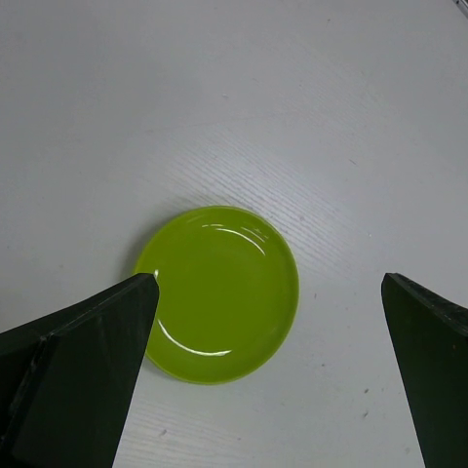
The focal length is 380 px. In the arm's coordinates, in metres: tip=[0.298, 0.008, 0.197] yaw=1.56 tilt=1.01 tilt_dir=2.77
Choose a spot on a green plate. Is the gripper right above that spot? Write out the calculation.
Green plate: pixel (219, 262)
Going straight down, the gripper lands at: (168, 265)
Offset right in the image ≈ 0.044 m
Offset up in the image ≈ 0.001 m
Image right, in the arm's axes = (cos(yaw), sin(yaw)) = (cos(1.56), sin(1.56)) = (0.011, 1.000)
Image up, in the arm's axes = (-sin(yaw), cos(yaw)) = (-1.000, 0.011)
Move = offset right * image right + offset up * image up = 0.044 * (0.011, 1.000) + 0.001 * (-1.000, 0.011) = (-0.001, 0.044) m
Goal = tip + move = (0.298, 0.008) + (-0.001, 0.044) = (0.297, 0.052) m
Length of the move = sqrt((-0.001)^2 + 0.044^2) = 0.044 m
Lined up (within 0.02 m)? 0.044 >= 0.02, so no
